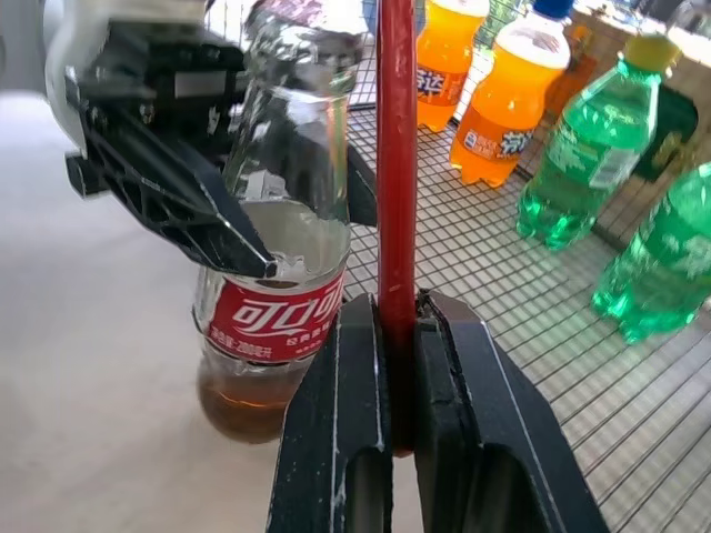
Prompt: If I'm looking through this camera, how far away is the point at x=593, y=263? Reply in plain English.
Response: 14.1 inches, roughly.

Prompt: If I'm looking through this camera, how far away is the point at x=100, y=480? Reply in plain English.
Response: 7.2 inches, roughly.

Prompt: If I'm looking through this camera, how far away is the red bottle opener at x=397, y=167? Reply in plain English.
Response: 3.0 inches, roughly.

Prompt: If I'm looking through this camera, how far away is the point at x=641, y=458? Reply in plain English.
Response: 9.4 inches, roughly.

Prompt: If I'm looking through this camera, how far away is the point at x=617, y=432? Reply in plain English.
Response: 9.8 inches, roughly.

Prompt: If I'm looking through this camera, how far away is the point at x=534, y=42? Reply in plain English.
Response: 13.0 inches, roughly.

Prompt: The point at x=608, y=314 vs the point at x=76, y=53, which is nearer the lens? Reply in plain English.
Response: It's the point at x=76, y=53.

